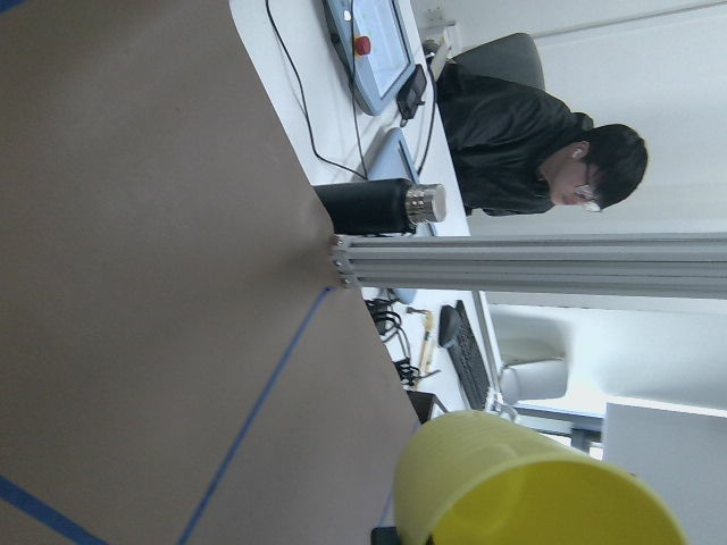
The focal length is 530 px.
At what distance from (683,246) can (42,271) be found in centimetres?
51.7

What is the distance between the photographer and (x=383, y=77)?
40.04 inches

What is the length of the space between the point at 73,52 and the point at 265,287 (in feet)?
0.970

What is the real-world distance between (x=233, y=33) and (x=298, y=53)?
305mm

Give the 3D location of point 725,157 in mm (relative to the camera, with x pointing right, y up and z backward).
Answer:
(1593, 522, -2317)

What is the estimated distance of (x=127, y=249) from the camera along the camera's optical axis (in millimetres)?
427

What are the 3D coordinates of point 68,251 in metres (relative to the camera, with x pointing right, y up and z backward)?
(-0.213, 0.017, -0.381)

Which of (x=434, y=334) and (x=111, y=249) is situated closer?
(x=111, y=249)

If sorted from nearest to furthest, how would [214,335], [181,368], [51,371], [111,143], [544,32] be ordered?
[51,371]
[111,143]
[181,368]
[214,335]
[544,32]

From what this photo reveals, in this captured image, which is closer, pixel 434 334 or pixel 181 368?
pixel 181 368

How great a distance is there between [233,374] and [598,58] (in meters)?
2.245

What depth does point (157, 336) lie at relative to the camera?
0.460m

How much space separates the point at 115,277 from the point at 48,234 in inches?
2.57

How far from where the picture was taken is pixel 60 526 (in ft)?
1.236

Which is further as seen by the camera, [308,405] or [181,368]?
[308,405]

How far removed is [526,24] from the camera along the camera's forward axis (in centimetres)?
220.3

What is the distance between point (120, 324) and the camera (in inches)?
16.80

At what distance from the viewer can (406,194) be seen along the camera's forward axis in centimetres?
62.9

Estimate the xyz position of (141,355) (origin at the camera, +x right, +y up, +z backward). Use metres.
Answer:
(-0.188, -0.068, -0.446)

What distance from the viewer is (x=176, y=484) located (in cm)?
46.9

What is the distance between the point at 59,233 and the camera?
37.2cm

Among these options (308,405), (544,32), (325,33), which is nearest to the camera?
(308,405)

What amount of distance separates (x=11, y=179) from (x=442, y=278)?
1.449 ft
